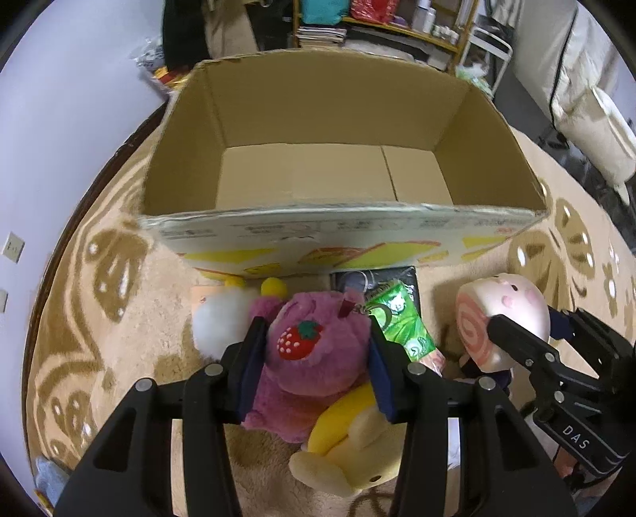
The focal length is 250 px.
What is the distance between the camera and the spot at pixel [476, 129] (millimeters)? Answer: 171 mm
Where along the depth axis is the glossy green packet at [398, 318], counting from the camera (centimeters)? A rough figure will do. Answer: 14 cm
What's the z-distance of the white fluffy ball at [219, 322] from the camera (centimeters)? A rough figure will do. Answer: 17 cm
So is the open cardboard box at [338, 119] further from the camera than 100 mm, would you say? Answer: yep
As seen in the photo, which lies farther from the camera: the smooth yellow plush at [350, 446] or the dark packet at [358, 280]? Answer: the dark packet
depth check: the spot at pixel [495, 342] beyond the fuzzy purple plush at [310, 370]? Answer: yep
